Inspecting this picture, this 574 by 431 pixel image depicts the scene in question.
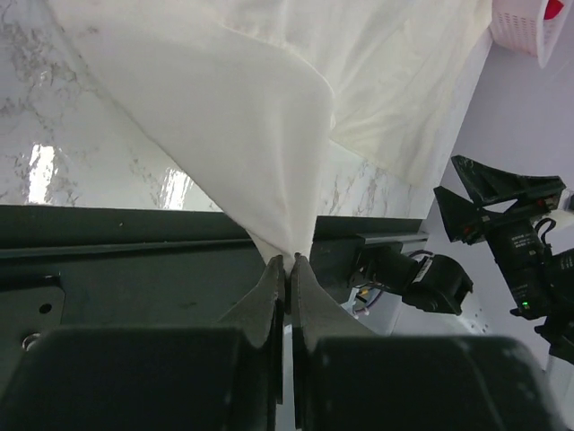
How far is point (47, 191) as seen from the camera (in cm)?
19.2

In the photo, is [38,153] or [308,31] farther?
[308,31]

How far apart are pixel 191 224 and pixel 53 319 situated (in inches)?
4.36

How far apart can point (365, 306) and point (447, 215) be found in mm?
247

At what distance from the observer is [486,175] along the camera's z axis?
434 millimetres

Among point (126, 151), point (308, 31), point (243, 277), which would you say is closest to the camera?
point (126, 151)

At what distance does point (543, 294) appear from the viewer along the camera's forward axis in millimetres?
406

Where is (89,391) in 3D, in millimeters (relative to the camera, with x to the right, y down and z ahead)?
(-18, 16, 32)

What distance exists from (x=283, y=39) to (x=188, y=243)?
182 millimetres

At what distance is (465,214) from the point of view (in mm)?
476

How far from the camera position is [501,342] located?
0.034m

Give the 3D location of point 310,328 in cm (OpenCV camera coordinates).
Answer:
(0.4, 2.3, 7.3)

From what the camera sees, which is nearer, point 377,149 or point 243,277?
point 243,277

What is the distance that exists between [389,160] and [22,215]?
1.499ft

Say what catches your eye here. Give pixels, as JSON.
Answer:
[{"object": "cloth", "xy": [243, 135]}]

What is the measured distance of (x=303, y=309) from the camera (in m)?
0.087

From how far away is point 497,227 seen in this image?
436 mm

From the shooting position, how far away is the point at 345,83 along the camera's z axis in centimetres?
37.0
